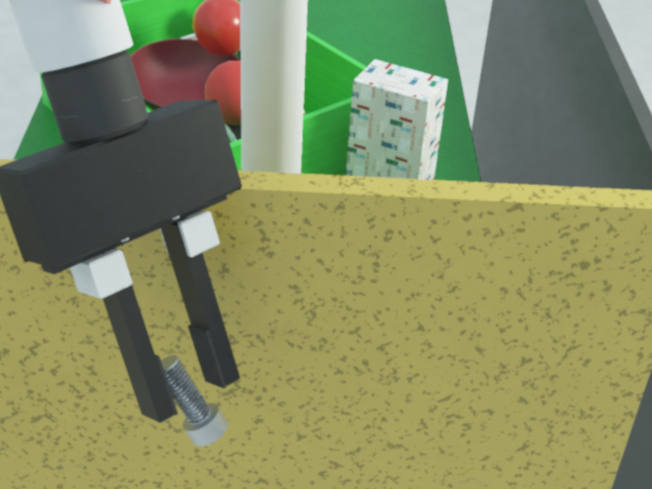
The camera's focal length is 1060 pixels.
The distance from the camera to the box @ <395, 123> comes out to 1.26 m.
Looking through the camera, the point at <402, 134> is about 1.26 m away.
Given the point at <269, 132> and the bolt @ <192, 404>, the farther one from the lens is the point at <269, 132>.
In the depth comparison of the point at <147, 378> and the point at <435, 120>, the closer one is the point at <147, 378>.
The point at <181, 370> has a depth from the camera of 0.63 m.
